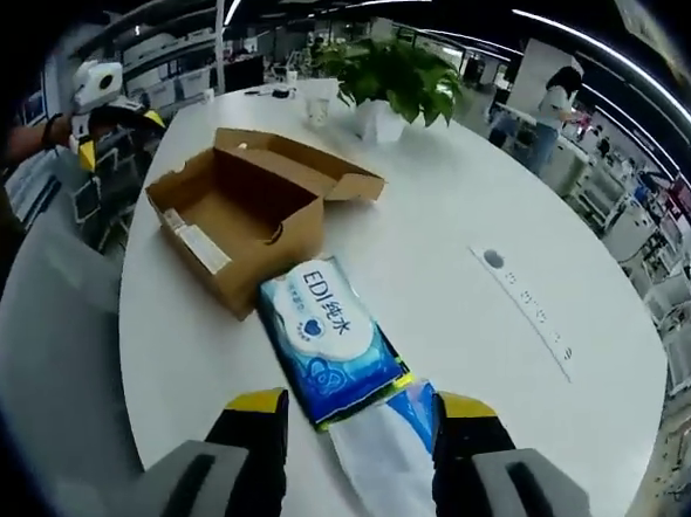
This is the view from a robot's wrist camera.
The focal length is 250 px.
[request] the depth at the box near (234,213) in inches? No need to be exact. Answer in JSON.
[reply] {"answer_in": 15}
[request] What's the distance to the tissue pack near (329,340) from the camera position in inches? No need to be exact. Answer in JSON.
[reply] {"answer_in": 8}
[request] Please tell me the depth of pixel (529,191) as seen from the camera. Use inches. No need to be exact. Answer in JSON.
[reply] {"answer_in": 23}
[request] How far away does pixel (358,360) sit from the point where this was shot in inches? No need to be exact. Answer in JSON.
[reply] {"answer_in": 8}
